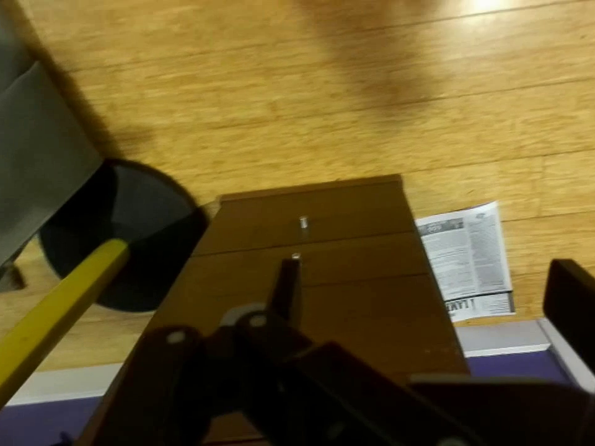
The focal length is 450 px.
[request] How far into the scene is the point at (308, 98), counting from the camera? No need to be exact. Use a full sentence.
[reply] The depth of the point at (308, 98) is 87 cm.
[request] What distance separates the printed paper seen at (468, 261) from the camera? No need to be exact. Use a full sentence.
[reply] The estimated depth of the printed paper seen at (468, 261) from the camera is 98 cm.
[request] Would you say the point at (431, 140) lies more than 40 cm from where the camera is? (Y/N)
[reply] Y
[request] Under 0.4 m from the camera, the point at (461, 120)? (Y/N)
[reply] N
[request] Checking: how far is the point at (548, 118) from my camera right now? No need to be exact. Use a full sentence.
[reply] The depth of the point at (548, 118) is 85 cm.
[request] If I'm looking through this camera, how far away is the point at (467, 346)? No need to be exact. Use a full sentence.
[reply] In camera coordinates, the point at (467, 346) has a depth of 103 cm.
